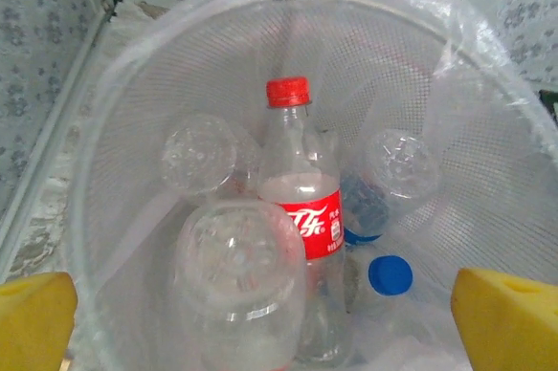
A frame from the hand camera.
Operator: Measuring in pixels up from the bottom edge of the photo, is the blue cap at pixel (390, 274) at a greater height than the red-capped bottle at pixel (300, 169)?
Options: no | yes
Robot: no
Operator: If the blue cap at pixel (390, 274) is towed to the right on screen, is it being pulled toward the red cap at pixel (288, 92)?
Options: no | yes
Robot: no
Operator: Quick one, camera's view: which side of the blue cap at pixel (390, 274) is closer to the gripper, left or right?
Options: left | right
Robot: left
